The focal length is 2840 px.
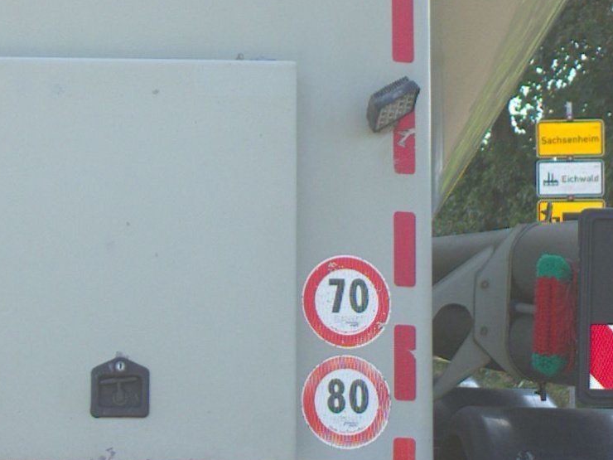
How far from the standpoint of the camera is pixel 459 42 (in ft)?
22.4

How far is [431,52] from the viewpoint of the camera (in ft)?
20.0

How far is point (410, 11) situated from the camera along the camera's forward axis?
6126 millimetres

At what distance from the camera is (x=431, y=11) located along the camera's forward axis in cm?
612

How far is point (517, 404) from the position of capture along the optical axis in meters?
8.03

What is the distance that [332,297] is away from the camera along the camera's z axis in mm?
5951
